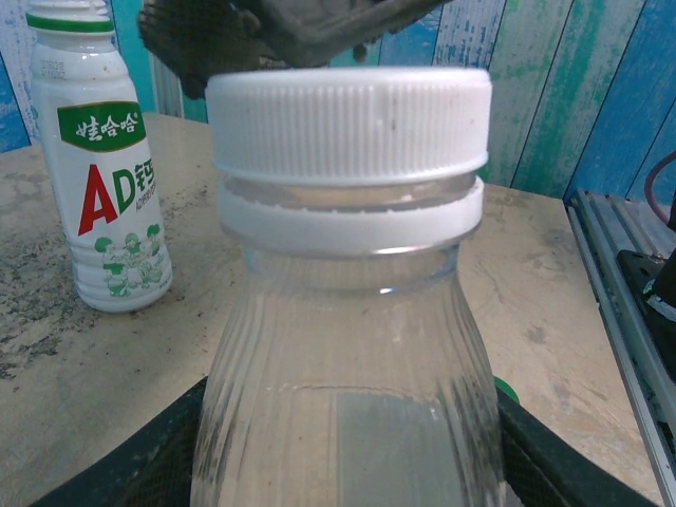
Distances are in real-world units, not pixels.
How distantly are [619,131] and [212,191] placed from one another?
0.562m

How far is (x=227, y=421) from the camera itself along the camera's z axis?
6.8 centimetres

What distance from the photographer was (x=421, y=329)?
0.223 ft

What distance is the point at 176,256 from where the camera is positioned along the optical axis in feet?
1.215

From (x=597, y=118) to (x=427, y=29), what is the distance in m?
0.273

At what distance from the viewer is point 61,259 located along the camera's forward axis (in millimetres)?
348

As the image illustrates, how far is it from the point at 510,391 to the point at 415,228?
0.243 meters

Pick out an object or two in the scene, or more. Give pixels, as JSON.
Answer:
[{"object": "clear bottle", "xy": [349, 370]}]

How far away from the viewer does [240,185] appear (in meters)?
0.063

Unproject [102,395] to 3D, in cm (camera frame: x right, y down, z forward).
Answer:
(-14.0, 8.4, 24.1)

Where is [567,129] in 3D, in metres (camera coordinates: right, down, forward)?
(0.331, -0.181, 0.595)

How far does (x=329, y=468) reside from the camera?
0.063m

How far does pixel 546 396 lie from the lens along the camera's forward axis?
0.276 meters

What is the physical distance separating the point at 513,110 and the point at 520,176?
10.4cm

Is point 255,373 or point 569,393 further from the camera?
point 569,393

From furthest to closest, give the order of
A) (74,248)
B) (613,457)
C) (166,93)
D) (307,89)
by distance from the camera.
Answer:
(166,93), (74,248), (613,457), (307,89)

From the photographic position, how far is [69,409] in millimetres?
232

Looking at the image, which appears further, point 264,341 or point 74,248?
point 74,248
